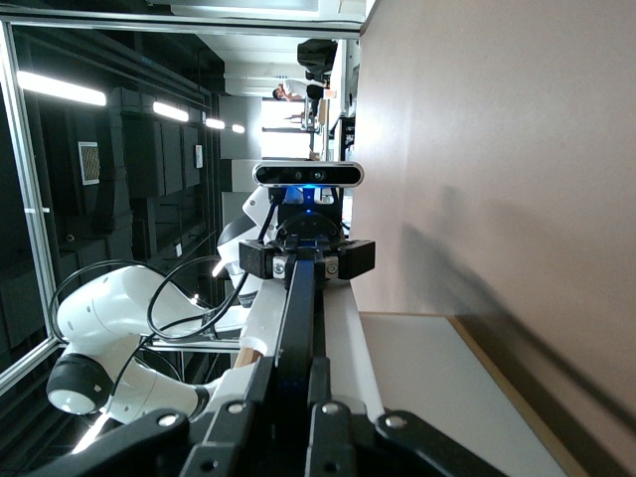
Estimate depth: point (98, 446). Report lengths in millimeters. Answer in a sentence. The range from the camera to point (98, 446) is 101 millimeters.
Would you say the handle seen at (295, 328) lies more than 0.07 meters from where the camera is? Yes
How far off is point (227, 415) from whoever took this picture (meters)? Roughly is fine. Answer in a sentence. The z-distance from the camera to point (227, 415) is 0.11 meters.
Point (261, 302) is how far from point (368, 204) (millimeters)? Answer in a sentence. Measured point to point, point (368, 204) and point (261, 302) are 757 millimeters apart.
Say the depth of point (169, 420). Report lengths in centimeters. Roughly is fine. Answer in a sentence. Measured from the camera, point (169, 420) is 11 centimeters away.
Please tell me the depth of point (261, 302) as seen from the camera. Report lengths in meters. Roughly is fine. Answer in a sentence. The range from the camera to point (261, 302) is 0.28 meters.
